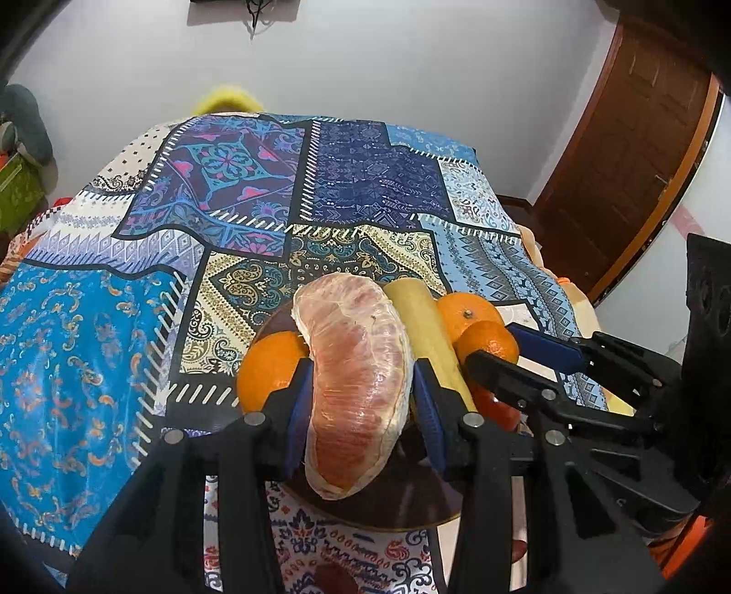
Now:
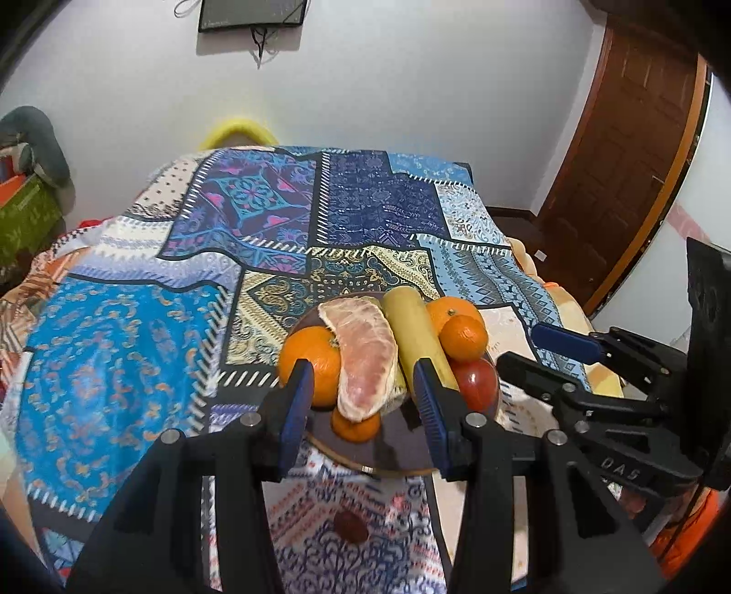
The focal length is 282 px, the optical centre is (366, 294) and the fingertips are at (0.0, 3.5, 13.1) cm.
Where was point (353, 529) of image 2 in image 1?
[338, 582]
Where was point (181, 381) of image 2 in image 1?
[125, 394]
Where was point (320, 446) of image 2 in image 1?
[294, 495]
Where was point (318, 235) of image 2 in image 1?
[301, 210]
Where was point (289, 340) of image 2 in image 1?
[256, 342]
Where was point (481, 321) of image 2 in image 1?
[503, 325]
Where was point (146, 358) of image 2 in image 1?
[88, 364]
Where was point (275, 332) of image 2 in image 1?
[240, 332]
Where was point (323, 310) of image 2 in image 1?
[298, 301]
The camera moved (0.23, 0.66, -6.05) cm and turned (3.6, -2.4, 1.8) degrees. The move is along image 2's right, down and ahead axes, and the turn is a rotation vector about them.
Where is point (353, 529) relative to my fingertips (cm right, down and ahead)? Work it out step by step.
Same point in image 1: (338, 582)
Lens distortion: too large to triangulate
Depth ≈ 14.4 cm
Right of the camera ≈ -0.9 cm
Down from the camera ≈ 16.3 cm
From the fingertips = (right, down, depth) - fingertips = (-0.9, 16.3, 14.4) - (0.0, 3.5, 13.1) = (-0.9, 12.8, 1.3) cm
Is that point where the fingertips would close? no
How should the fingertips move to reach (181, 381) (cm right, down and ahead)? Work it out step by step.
Same point in image 1: (125, 394)
Lens distortion: too large to triangulate
Depth ≈ 18.3 cm
Right of the camera ≈ -14.9 cm
Down from the camera ≈ 7.0 cm
From the fingertips = (right, down, depth) - fingertips = (-14.9, 7.0, 18.3) - (0.0, 3.5, 13.1) = (-14.9, 3.5, 5.2) cm
Is that point where the fingertips would close? no
